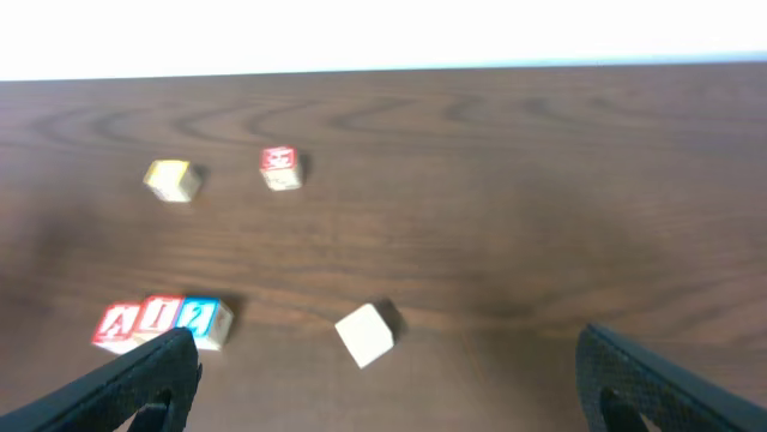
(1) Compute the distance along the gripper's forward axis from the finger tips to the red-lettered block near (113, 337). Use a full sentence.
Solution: The approach-axis offset between the TCP and the red-lettered block near (113, 337) is 15.3 centimetres.
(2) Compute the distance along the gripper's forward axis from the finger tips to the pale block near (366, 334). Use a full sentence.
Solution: The approach-axis offset between the TCP and the pale block near (366, 334) is 14.7 centimetres.
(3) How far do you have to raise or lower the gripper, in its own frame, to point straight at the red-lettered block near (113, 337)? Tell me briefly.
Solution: Move the gripper 13.5 centimetres down.
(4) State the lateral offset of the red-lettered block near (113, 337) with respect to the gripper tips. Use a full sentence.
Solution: Measured left/right from the fingertips, the red-lettered block near (113, 337) sits 20.3 centimetres left.
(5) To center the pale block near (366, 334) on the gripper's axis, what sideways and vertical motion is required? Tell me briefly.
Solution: Move 1.1 centimetres left and 12.3 centimetres down.
